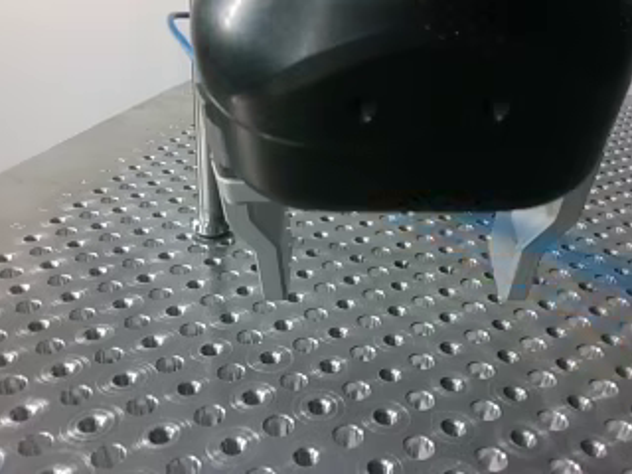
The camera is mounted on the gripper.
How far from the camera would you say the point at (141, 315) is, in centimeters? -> 21.8 cm
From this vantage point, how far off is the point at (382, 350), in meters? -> 0.205 m
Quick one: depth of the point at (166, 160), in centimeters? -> 37.2 cm
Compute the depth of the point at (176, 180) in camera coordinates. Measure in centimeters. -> 34.7 cm
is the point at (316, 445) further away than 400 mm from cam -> no
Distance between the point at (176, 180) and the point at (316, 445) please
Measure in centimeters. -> 21.8 cm
